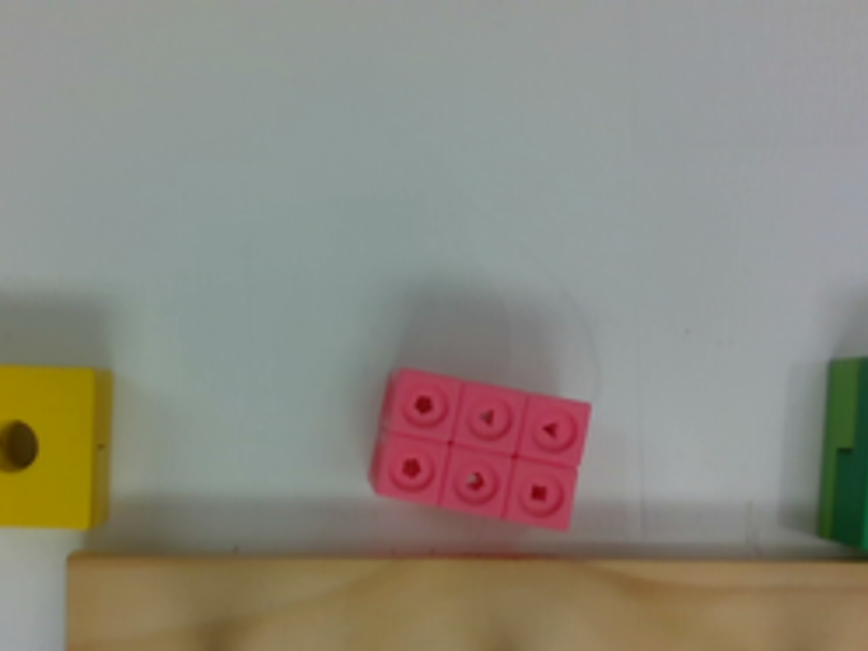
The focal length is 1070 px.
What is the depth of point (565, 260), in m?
0.36
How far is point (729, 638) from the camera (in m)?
0.34
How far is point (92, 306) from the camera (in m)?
0.36
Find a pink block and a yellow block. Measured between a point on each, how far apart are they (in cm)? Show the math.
Pink block: at (411, 463), depth ≈ 32.7 cm
Yellow block: at (19, 432), depth ≈ 34.8 cm
Gap across the image ≈ 12.5 cm
Depth gap = 34.8 − 32.7 = 2.1 cm
Distance = √(gap across the image² + depth gap²) = √(12.5² + 2.1²) = 12.7 cm
